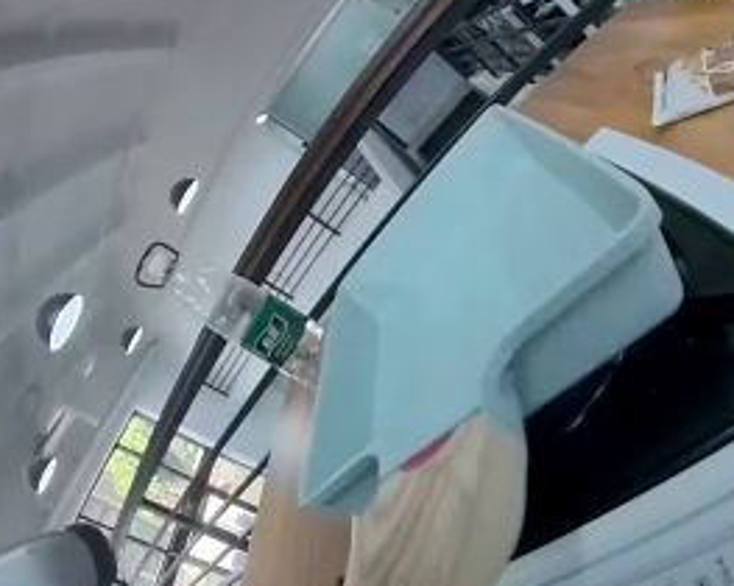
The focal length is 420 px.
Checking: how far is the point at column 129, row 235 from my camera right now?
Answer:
around 546.2 centimeters
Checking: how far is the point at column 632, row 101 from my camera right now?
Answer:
around 43.3 centimeters
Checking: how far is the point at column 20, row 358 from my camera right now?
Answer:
around 394.1 centimeters
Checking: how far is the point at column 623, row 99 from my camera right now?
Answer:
around 45.3 centimeters
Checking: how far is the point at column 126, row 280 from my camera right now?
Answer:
around 555.9 centimeters
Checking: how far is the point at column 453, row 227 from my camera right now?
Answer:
around 26.7 centimeters
